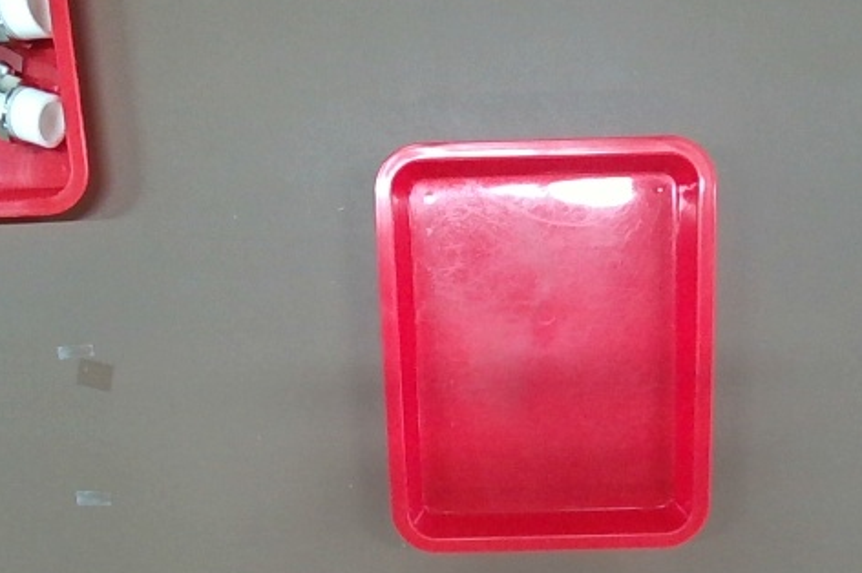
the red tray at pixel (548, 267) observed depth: 582 mm
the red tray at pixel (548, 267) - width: 263 mm
